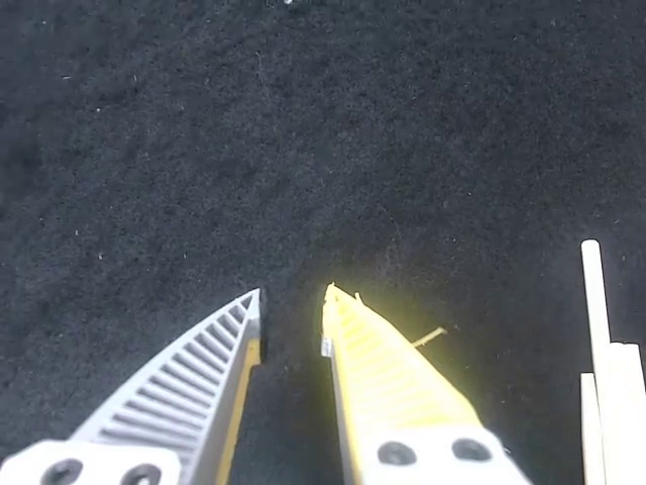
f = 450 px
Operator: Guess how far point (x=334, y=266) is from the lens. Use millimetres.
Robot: 179 mm
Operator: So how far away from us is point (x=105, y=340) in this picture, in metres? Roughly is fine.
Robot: 0.16 m
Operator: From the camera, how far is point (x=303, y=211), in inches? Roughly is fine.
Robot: 7 in
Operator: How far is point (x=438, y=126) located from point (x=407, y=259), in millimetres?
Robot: 62 mm
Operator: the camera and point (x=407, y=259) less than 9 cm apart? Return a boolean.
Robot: False
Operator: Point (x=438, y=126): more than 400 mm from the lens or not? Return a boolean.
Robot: False
